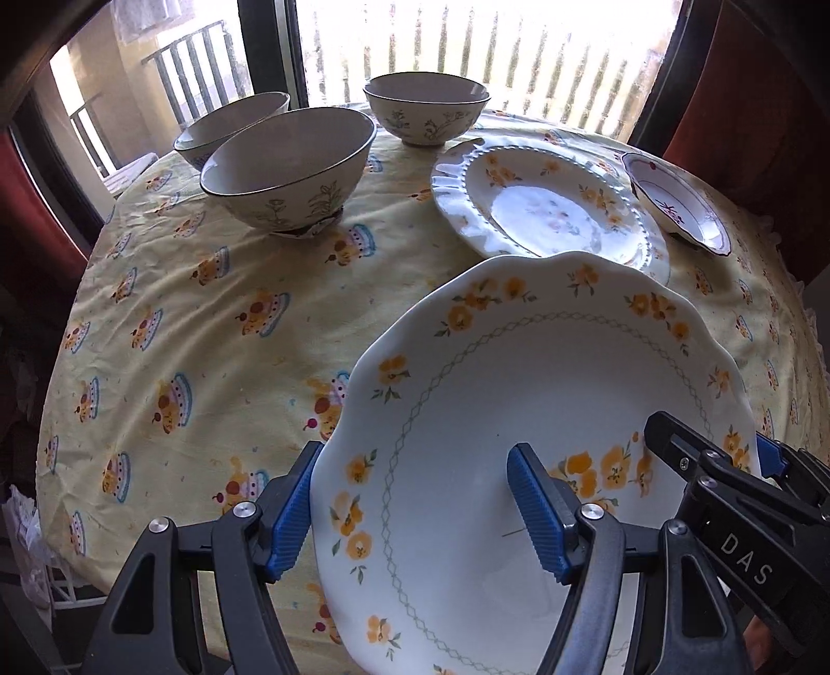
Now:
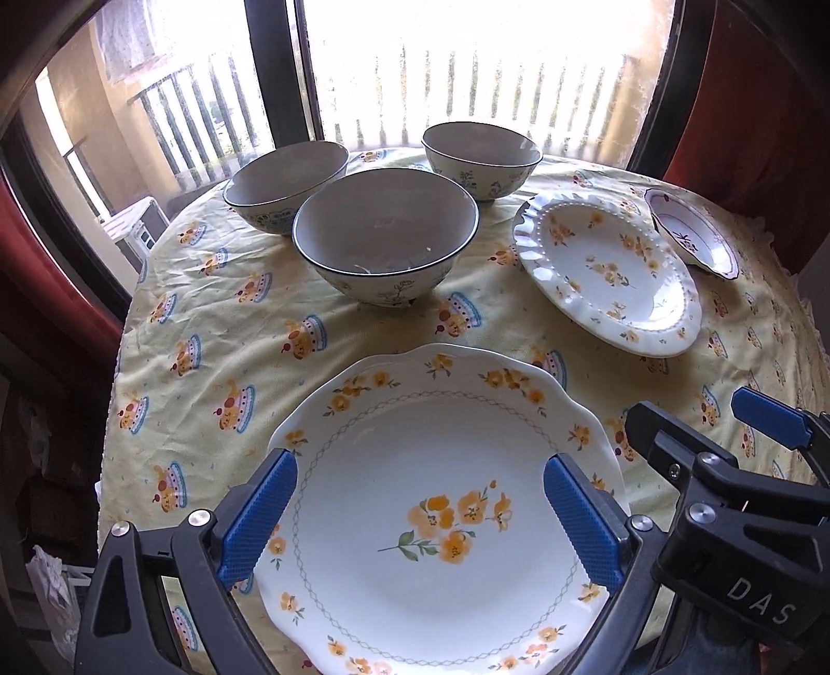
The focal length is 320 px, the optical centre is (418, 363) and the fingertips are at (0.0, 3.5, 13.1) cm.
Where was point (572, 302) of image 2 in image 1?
[479, 232]
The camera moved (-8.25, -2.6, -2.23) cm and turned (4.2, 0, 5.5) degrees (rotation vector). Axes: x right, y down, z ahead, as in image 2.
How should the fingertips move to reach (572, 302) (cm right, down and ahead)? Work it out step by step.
Same point in image 1: (479, 232)
Lens distortion: too large to triangulate
Depth: about 21.1 cm
Right of the camera: about 11.3 cm
Down from the camera: about -4.4 cm
From the fingertips = (right, down, depth) - fingertips = (11.3, -4.4, 21.1) - (0.0, 3.5, 13.1) = (11.3, -7.9, 8.0) cm
If I closed now, would that point be between the fingertips? no
